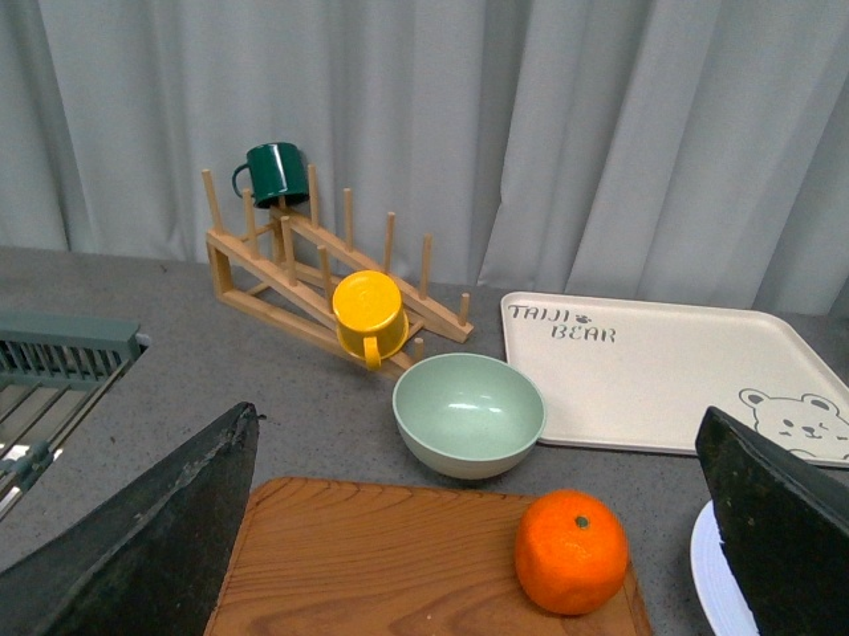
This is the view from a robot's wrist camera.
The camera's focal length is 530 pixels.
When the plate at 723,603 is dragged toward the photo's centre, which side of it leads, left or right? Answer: Left
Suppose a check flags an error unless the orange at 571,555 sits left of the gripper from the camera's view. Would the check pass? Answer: No
